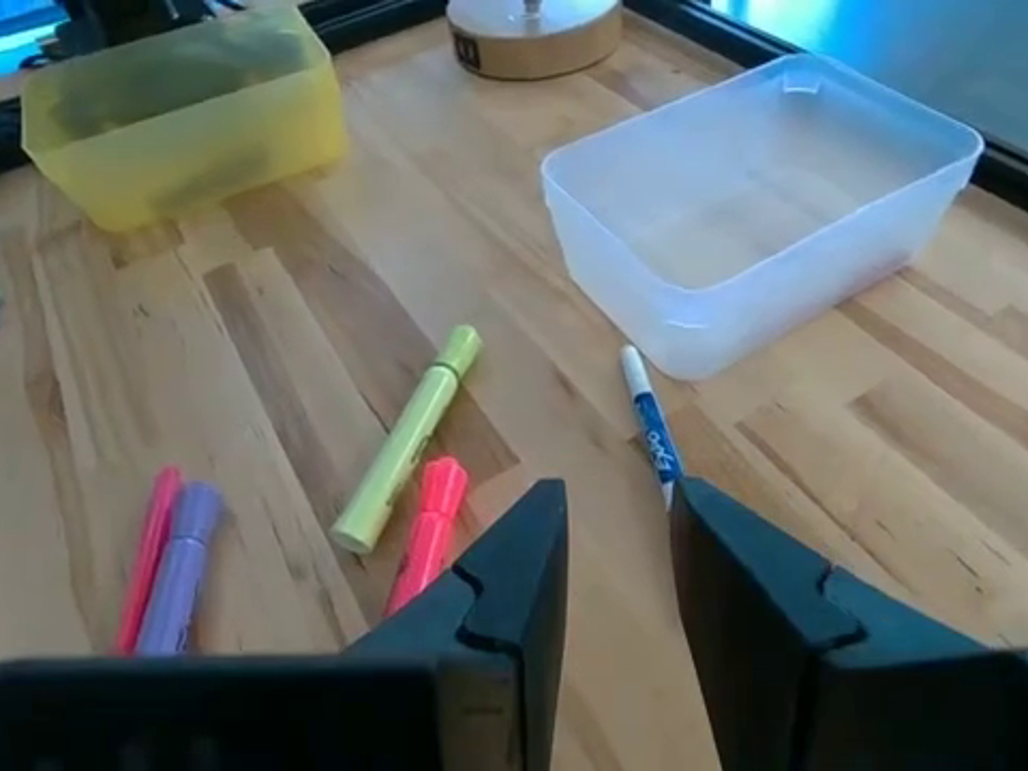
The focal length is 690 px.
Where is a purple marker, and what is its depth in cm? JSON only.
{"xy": [163, 635], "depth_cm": 25.6}
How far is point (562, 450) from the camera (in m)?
0.312
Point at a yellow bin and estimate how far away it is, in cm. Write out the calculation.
Location: (191, 114)
Edges: (35, 162), (335, 76)
Size in pixels = √((335 − 35)² + (162 − 76)²) = 312 px
Actual size ≈ 18.2 cm
Depth = focal length × actual size ÷ size in pixels = 690 × 18.2 ÷ 312 = 40.2 cm
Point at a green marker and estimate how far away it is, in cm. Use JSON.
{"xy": [358, 527], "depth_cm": 27.8}
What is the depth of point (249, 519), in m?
0.303
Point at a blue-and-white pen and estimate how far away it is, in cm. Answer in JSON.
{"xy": [662, 452], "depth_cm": 29.7}
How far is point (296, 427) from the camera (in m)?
0.334
